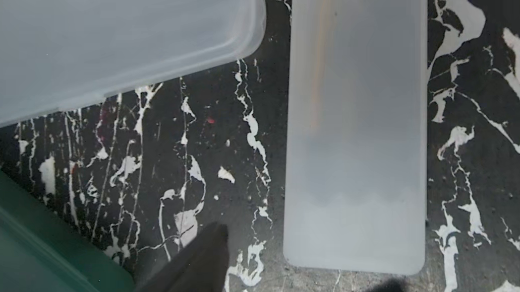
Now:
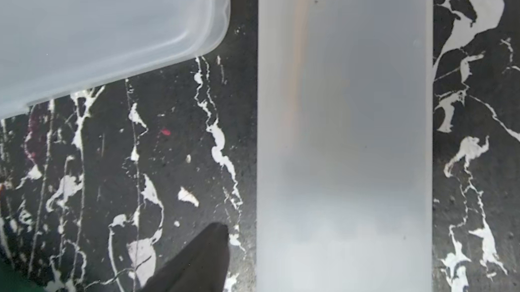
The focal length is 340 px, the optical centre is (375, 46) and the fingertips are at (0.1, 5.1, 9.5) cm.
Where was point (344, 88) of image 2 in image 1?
[356, 82]
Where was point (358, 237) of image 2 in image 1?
[365, 203]
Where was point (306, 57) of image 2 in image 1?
[327, 57]
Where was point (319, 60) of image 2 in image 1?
[336, 59]
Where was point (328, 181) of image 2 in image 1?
[342, 158]
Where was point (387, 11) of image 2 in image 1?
[390, 22]
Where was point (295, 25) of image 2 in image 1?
[319, 32]
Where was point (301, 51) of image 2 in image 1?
[323, 52]
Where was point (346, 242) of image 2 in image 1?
[356, 207]
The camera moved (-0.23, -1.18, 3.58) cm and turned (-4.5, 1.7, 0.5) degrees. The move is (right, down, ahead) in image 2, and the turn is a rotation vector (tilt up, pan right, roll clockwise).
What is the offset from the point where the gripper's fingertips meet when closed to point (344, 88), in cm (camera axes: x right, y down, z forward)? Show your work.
Same point in image 1: (356, 82)
Lens distortion: small
With the camera's turn undone = (356, 82) rotated by (4.5, -1.7, -0.5) degrees = (346, 55)
Disparity in y = 55 − 88 = -33 px
Pixels from centre = 55 − 46 = 9 px
Depth = (focal length × move down − pixels from centre × move ahead) ÷ disparity = (340 × (-1.18) − 9 × 3.58) ÷ (-33) = (-401.2 − 32.22) ÷ (-33) = -433.42 ÷ (-33) = 13.1 cm
Right of the camera = (x − centre x) × depth ÷ focal length = (344 − 375) × 13.1 ÷ 340 = -1.2 cm
Down from the camera = (y − centre y) × depth ÷ focal length = (88 − 46) × 13.1 ÷ 340 = 1.6 cm
From the fingertips = (right, down, depth) − fingertips = (-1.2, 1.6, 13.1) − (0.1, 5.1, 9.5) = (-1.3, -3.5, 3.6) cm
Between the fingers? no
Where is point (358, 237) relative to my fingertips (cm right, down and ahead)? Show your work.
Same point in image 1: (365, 203)
Lens distortion: small
With the camera's turn undone = (365, 203) rotated by (4.5, -1.7, -0.5) degrees = (357, 172)
Disparity in y = 172 − 237 = -65 px
Pixels from centre = 172 − 46 = 126 px
Depth = (focal length × move down − pixels from centre × move ahead) ÷ disparity = (340 × (-1.18) − 126 × 3.58) ÷ (-65) = (-401.2 − 451.08) ÷ (-65) = -852.28 ÷ (-65) = 13.1 cm
Right of the camera ≈ -0.6 cm
Down from the camera ≈ 6.9 cm
From the fingertips = (right, down, depth) − fingertips = (-0.6, 6.9, 13.1) − (0.1, 5.1, 9.5) = (-0.7, 1.8, 3.6) cm
Between the fingers? no
